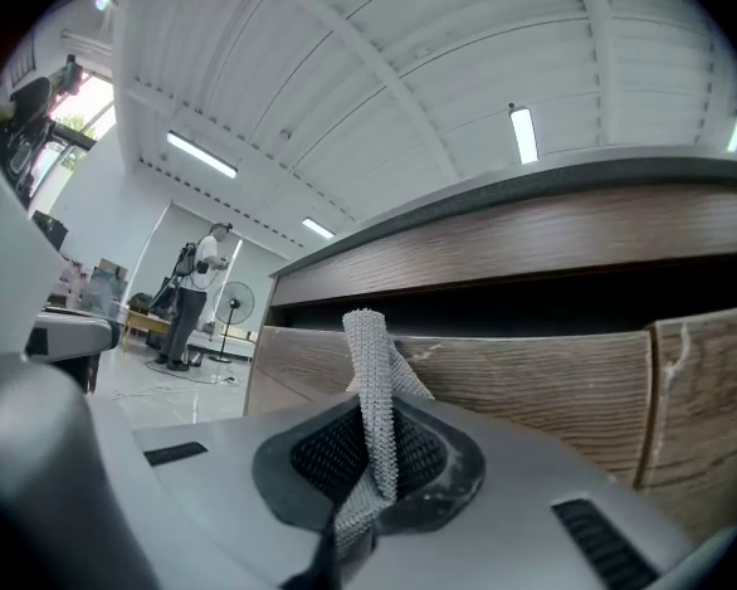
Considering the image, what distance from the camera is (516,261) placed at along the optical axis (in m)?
0.079

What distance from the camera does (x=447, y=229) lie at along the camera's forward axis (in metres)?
0.112

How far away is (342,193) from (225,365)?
3260 mm

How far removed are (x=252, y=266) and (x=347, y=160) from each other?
10.137 feet

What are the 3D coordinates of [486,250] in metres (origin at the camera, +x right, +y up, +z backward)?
(0.064, 0.024, -0.091)

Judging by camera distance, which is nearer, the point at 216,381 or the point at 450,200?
the point at 450,200

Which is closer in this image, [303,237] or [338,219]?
[338,219]

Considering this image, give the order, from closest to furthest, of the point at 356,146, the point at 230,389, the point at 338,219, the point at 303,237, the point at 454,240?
the point at 454,240, the point at 230,389, the point at 356,146, the point at 338,219, the point at 303,237

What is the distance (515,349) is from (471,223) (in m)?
0.075

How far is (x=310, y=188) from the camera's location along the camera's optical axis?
2671mm

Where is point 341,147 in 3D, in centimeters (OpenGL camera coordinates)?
(-34.5, 179.9, -198.5)

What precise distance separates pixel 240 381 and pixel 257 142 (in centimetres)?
304.7

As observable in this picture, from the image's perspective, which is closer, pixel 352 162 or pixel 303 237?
pixel 352 162

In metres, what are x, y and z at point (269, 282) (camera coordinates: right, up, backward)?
(-2.296, 0.297, -4.155)

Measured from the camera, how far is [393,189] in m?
2.509

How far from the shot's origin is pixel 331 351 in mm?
150

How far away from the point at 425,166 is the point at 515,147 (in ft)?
3.541

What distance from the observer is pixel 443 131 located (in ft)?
5.146

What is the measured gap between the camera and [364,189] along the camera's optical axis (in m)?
2.596

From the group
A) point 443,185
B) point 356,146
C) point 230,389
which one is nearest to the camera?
point 230,389

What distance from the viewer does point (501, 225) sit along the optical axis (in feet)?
0.291

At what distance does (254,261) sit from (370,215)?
9.108 ft

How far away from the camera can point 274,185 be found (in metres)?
2.678
